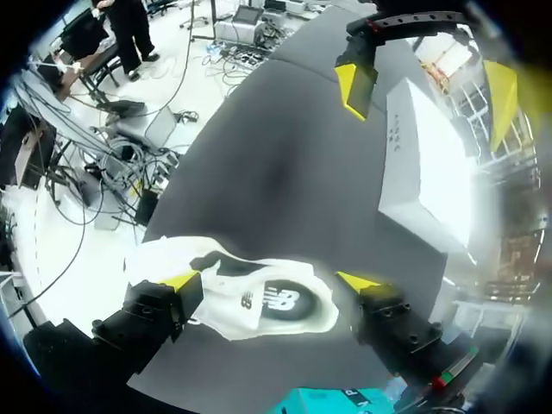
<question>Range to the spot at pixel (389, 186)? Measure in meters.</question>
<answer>0.292 m.</answer>
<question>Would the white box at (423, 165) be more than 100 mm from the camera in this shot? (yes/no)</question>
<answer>Yes.</answer>
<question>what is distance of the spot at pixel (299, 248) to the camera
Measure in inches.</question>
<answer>10.9 in.</answer>
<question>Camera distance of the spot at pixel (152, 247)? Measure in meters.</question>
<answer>0.198 m.</answer>
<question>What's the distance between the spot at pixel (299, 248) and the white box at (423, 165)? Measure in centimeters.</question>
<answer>26.0 cm.</answer>
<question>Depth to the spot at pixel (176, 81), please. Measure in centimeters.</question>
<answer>113.3 cm.</answer>
